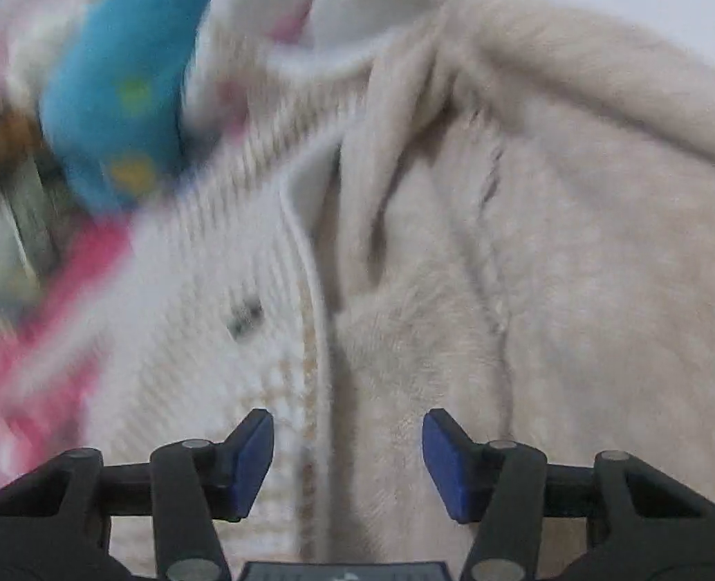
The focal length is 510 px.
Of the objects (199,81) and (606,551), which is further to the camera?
(199,81)

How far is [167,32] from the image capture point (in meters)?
0.536

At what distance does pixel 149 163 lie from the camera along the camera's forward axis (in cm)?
62.1

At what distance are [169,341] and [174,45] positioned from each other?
0.391 metres

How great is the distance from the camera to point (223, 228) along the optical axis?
40.5 cm

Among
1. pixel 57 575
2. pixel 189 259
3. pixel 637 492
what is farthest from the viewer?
pixel 189 259

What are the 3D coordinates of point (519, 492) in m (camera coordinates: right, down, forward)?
(0.027, 0.033, 0.079)

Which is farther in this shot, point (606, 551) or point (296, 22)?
point (296, 22)

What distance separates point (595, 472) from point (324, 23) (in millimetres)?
432

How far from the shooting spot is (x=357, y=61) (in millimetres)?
425

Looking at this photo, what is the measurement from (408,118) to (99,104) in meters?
0.482

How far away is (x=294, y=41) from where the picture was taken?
45.8cm

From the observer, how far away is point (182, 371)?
0.317 meters

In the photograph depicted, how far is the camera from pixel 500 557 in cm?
6.0

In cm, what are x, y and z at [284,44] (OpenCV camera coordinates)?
(-7.0, -24.0, 46.4)

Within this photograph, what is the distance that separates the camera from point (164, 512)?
2.79 inches

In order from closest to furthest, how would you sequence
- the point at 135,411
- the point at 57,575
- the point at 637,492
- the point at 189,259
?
the point at 57,575
the point at 637,492
the point at 135,411
the point at 189,259

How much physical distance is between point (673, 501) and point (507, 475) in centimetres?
3.0

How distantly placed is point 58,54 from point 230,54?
2.011 ft

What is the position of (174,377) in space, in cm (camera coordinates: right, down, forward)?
(-11.8, 5.5, 31.9)

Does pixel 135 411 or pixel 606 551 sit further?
pixel 135 411

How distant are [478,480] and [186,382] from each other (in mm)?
249

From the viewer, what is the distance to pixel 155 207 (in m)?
0.681
